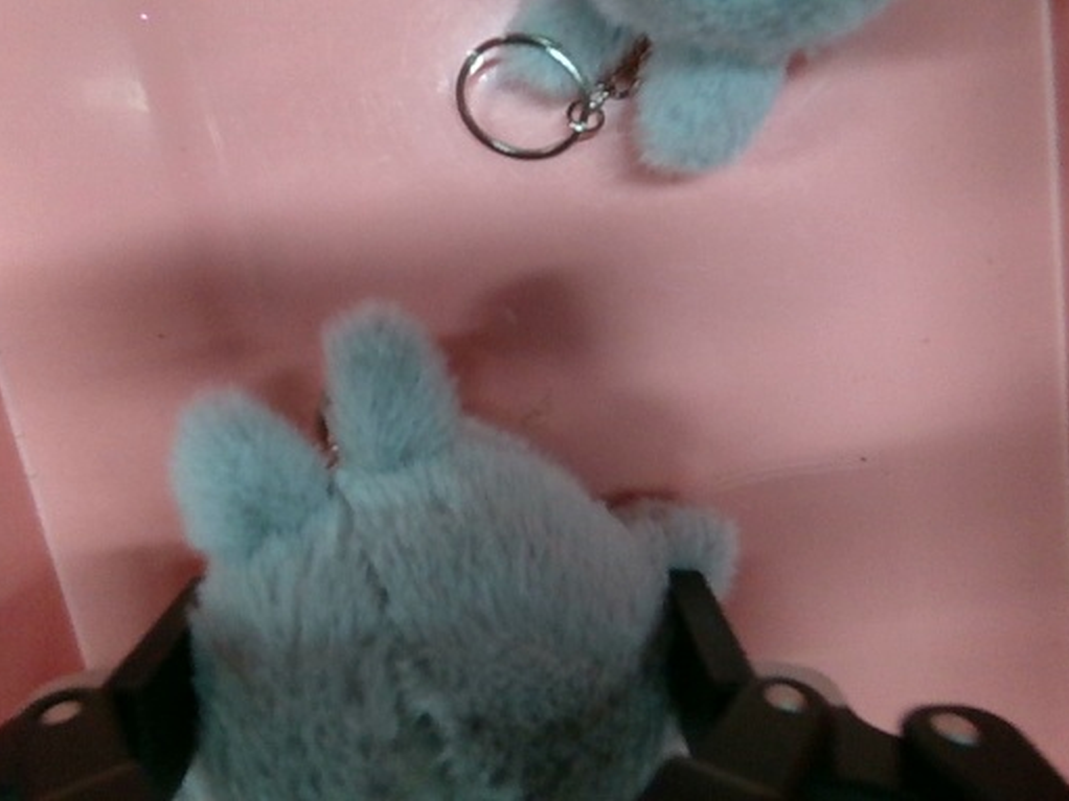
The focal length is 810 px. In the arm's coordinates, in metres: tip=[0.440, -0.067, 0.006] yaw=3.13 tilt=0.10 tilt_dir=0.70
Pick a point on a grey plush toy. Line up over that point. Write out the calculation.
Grey plush toy: pixel (434, 624)
Where the gripper would land: (452, 576)
Error right in the picture ≈ 0.006 m, after correcting for the viewing angle (in raw pixels, the point is left of the landing spot)
Error up in the picture ≈ 0.026 m, after correcting for the viewing angle (in raw pixels, the point is below the landing spot)
Picture right, in the arm's axes = (cos(yaw), sin(yaw)) = (cos(3.13), sin(3.13)) = (-1.000, 0.012)
Picture up, in the arm's axes = (-sin(yaw), cos(yaw)) = (-0.012, -1.000)
Move = error right × picture right + error up × picture up = 0.006 × (-1.000, 0.012) + 0.026 × (-0.012, -1.000) = (-0.006, -0.026) m
Goal = tip + move = (0.440, -0.067) + (-0.006, -0.026) = (0.434, -0.093) m
Distance to move = √((-0.006)² + (-0.026)²) = 0.027 m
Lined up already (within 0.02 m)? 0.027 ≥ 0.02, so no
